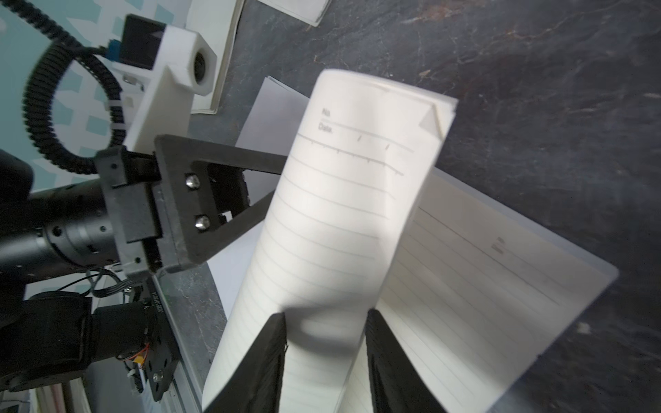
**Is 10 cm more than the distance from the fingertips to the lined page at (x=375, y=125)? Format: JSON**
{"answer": true}

